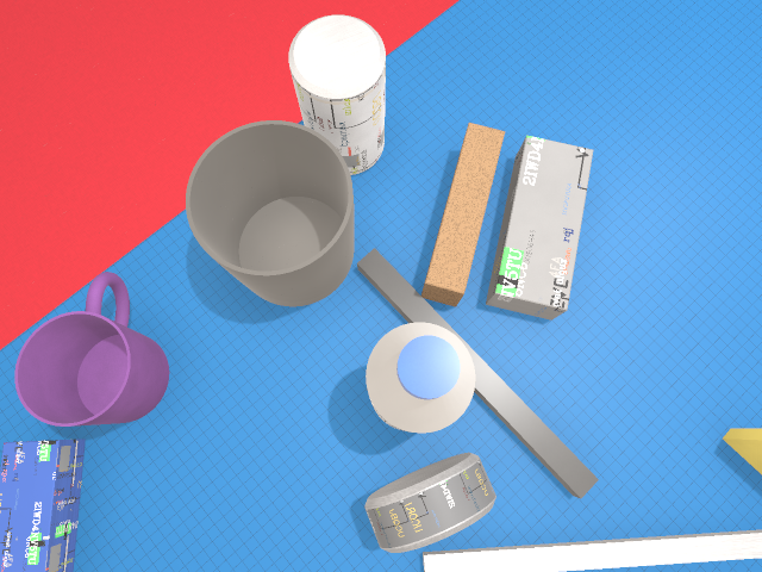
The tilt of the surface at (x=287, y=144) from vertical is 2 deg.
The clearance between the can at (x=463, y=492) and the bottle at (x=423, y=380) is 1 inch.
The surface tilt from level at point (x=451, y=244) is 0 deg.
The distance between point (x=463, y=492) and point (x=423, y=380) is 5 inches.
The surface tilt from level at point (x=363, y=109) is 90 deg.
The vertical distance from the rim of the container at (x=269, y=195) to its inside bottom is 4 inches.
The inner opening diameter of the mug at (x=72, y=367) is 3 inches.
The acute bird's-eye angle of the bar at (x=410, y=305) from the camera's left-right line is 47 deg.
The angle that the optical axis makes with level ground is 76 deg.
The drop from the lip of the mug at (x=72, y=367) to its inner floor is 3 inches.
